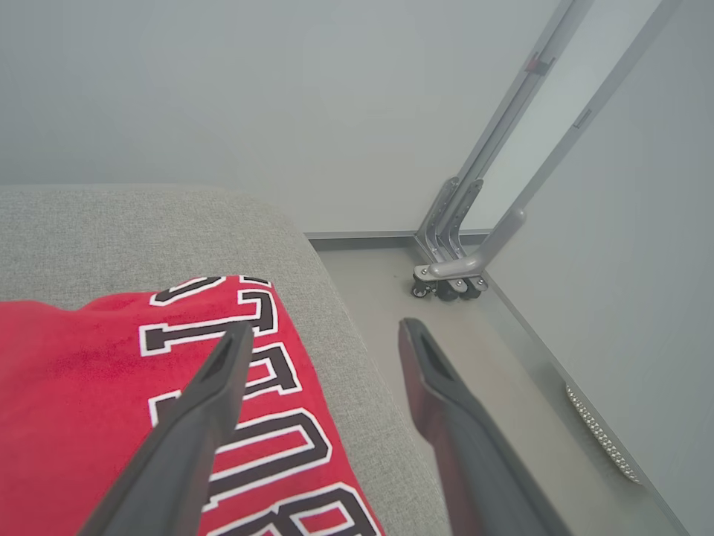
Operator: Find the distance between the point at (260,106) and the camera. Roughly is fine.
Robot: Approximately 55 cm
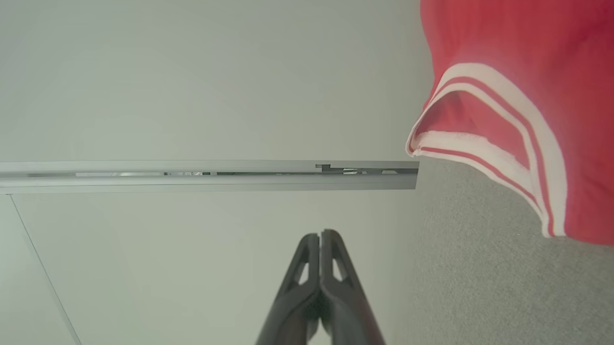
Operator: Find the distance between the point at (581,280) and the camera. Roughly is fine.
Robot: Approximately 16 cm
